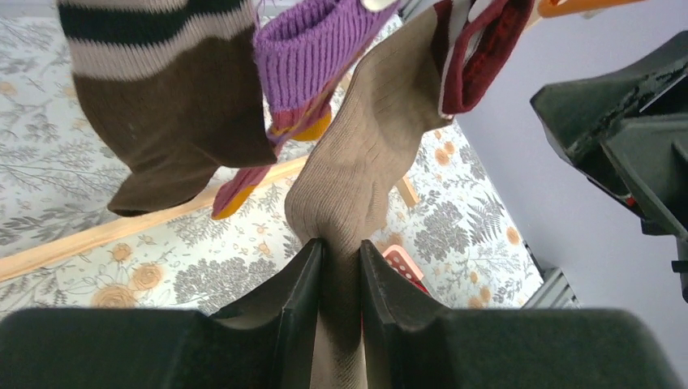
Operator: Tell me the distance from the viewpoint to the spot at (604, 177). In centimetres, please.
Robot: roughly 21.9 centimetres
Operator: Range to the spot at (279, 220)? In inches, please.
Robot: roughly 19.7 inches
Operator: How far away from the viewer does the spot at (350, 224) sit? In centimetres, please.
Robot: roughly 13.1 centimetres
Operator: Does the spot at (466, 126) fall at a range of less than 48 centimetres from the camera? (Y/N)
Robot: N
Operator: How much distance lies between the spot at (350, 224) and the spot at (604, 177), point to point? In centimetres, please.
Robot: roughly 18.6 centimetres
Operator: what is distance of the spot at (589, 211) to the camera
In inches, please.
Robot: roughly 28.7 inches
